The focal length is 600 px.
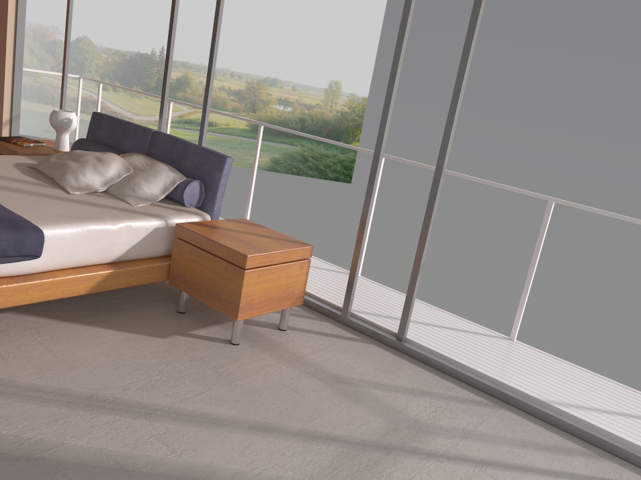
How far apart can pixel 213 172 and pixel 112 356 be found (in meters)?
1.48

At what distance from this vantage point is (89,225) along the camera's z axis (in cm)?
324

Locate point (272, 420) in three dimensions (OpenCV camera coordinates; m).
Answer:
(-0.22, 0.83, 2.75)

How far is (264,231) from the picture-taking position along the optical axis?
3.76 metres

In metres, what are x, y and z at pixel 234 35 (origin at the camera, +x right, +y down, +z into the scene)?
(-3.30, -7.83, 22.74)

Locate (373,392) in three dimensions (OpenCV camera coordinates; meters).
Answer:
(0.28, 0.81, 3.18)

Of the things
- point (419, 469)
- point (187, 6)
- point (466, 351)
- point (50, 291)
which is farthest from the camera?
point (187, 6)

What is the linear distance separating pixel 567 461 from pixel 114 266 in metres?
2.59

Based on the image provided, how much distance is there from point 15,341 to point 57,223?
634mm

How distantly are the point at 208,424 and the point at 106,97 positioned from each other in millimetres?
22185

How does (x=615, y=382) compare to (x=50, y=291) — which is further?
(x=615, y=382)

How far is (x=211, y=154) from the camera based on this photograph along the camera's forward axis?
4.06 meters

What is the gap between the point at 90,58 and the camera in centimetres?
2205

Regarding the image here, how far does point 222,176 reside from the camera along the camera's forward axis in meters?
3.99

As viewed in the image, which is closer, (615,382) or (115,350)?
(115,350)

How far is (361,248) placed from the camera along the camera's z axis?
386 cm

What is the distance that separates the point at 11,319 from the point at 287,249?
1542 millimetres

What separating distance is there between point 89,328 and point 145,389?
70 centimetres

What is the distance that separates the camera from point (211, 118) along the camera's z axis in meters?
23.5

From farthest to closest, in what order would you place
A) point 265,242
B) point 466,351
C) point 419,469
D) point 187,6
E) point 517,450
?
point 187,6, point 466,351, point 265,242, point 517,450, point 419,469

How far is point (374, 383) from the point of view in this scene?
3.27 m

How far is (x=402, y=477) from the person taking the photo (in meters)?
2.51

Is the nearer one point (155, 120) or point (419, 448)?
point (419, 448)
